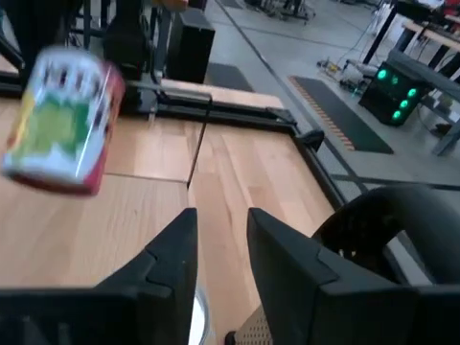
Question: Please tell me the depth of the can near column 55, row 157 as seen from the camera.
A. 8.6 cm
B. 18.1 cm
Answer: B

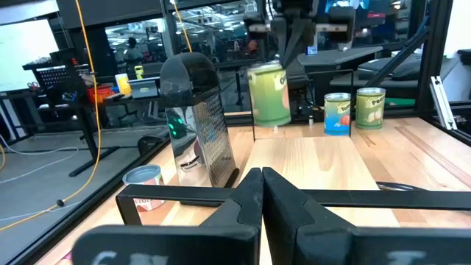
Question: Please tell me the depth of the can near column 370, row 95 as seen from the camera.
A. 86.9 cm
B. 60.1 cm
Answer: B

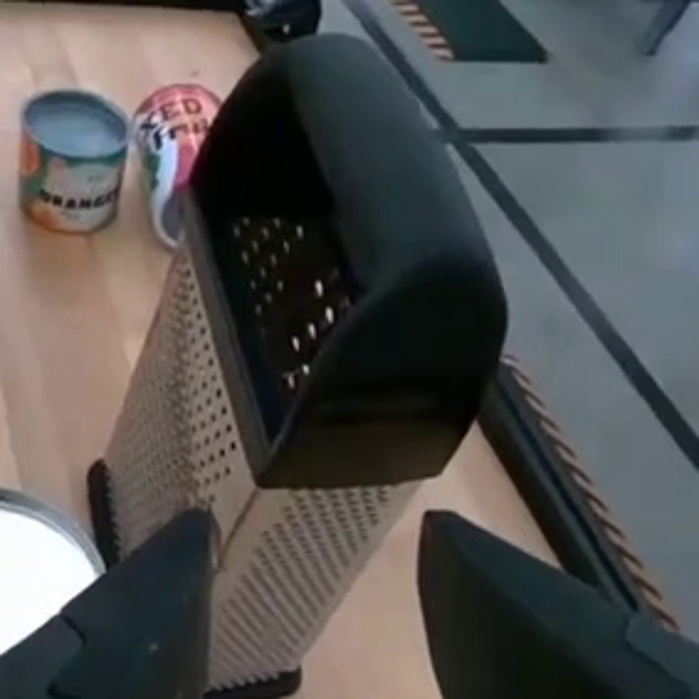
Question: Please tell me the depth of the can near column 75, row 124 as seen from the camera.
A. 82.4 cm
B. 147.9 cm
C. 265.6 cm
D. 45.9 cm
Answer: D

